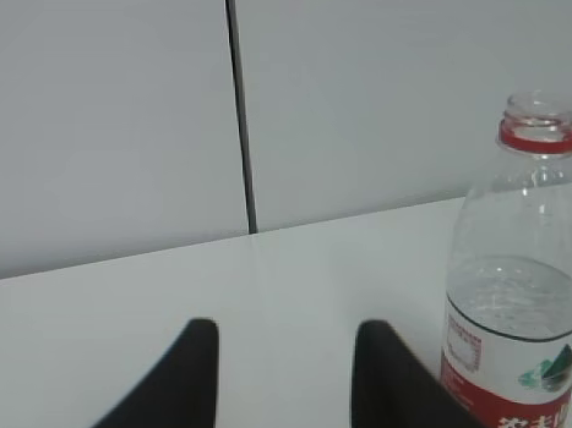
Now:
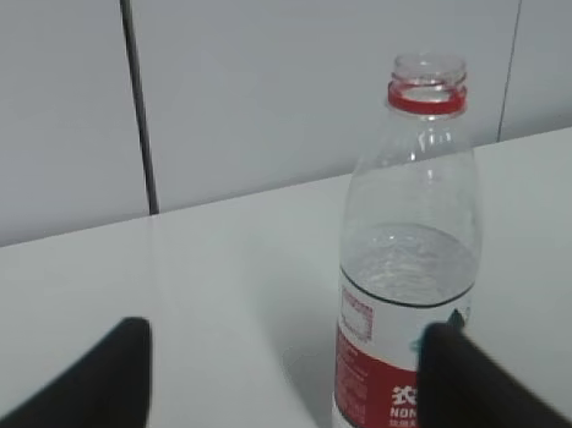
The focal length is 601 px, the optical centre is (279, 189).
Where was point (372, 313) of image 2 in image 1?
[481, 344]
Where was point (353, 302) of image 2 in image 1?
[460, 332]
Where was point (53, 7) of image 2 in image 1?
[169, 43]
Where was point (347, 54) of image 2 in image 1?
[444, 79]
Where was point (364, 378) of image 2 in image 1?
[470, 407]
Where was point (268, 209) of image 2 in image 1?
[363, 232]
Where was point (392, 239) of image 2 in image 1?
[500, 271]
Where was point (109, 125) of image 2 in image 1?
[215, 149]
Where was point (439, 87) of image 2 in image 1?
[553, 127]
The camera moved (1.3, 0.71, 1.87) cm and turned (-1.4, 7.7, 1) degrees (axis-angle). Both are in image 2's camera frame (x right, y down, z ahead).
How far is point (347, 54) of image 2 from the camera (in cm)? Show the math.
In image 1: (444, 79)
Lens distortion: small
With the camera's turn undone = (444, 79) rotated by (1.4, -7.7, -1) degrees = (358, 65)
Disparity in x = 358 - 347 = 11 px
Pixels from centre = 358 - 279 = 79 px
Depth = (focal length * move right - pixels from centre * move ahead) / disparity = (601 * 1.3 - 79 * 1.87) / 11 = (781.3 - 147.73) / 11 = 633.57 / 11 = 57.6 cm
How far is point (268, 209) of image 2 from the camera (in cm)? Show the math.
In image 1: (363, 232)
Lens distortion: small
With the camera's turn undone = (363, 232) rotated by (1.4, -7.7, -1) degrees = (282, 216)
Disparity in x = 282 - 268 = 14 px
Pixels from centre = 282 - 279 = 3 px
Depth = (focal length * move right - pixels from centre * move ahead) / disparity = (601 * 1.3 - 3 * 1.87) / 14 = (781.3 - 5.61) / 14 = 775.69 / 14 = 55.4 cm
